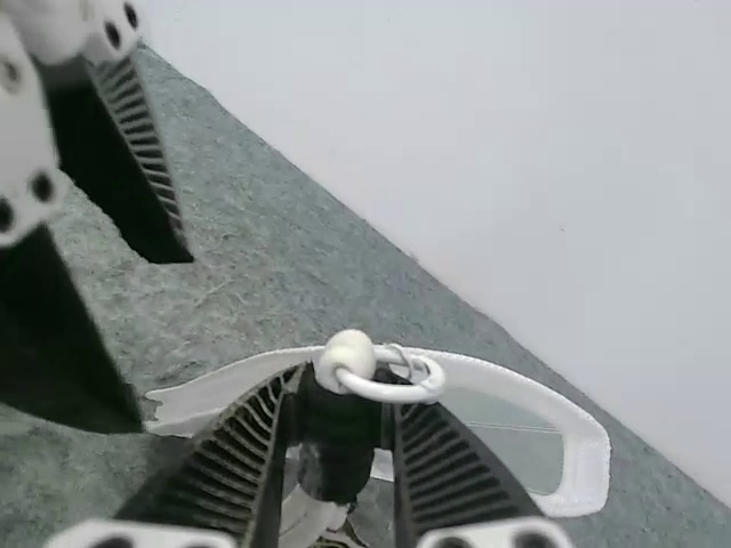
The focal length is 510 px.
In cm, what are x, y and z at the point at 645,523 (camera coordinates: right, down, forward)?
(24.8, 22.9, 47.4)

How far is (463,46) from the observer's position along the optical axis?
49.4 cm

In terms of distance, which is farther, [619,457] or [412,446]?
[619,457]

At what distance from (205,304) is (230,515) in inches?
12.13

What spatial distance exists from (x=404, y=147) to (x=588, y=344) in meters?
0.294

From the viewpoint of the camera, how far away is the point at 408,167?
1.863ft

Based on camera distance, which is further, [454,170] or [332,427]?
[454,170]

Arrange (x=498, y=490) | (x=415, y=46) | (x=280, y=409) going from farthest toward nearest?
(x=415, y=46)
(x=280, y=409)
(x=498, y=490)

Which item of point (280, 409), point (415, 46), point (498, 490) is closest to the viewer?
point (498, 490)

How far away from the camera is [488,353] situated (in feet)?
1.743

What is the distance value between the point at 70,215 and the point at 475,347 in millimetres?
373

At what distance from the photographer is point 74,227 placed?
35.3cm

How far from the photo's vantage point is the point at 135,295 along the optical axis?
34.4cm

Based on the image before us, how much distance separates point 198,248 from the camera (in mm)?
403

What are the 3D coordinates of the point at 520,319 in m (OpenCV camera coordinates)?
(0.163, 0.051, 0.584)

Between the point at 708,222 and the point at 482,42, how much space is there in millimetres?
267

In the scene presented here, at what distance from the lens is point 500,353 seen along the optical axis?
0.545 m

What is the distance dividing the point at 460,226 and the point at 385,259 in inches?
3.96

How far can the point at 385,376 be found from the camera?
0.120 meters

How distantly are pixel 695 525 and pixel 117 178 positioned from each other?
0.607m

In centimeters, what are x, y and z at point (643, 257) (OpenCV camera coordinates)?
(26.4, -1.7, 51.0)

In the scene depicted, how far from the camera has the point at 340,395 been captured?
0.114 meters
